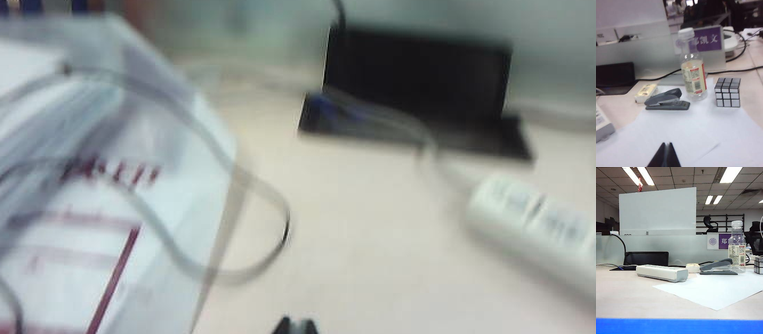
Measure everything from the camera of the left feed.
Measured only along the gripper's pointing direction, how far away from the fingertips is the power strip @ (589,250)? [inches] ~9.6 in.
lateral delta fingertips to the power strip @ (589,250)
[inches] Right by 7.7 in.
